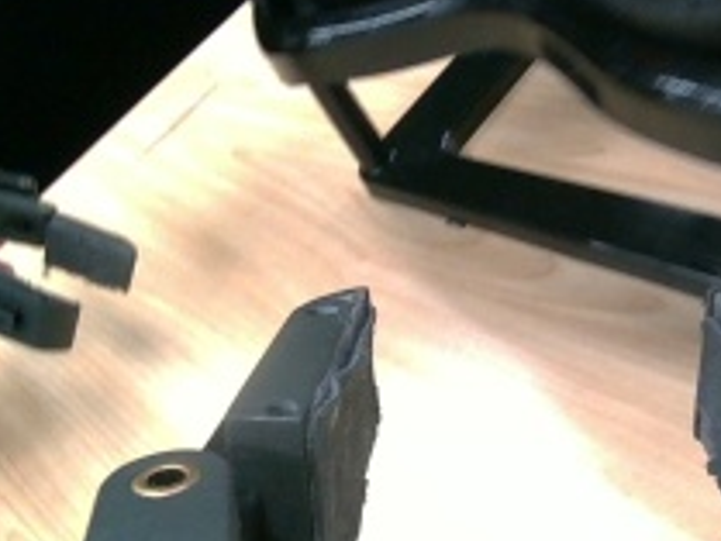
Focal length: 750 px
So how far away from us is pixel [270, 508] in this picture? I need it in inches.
Roughly 2.8 inches.

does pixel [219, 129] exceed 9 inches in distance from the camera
Yes.

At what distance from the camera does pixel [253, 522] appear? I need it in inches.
Roughly 2.8 inches.

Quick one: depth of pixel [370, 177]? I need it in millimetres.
Roughly 372 millimetres.

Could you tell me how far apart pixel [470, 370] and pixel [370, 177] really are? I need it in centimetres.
Roughly 12.8 centimetres.

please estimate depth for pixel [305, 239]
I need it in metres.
Roughly 0.390 metres.

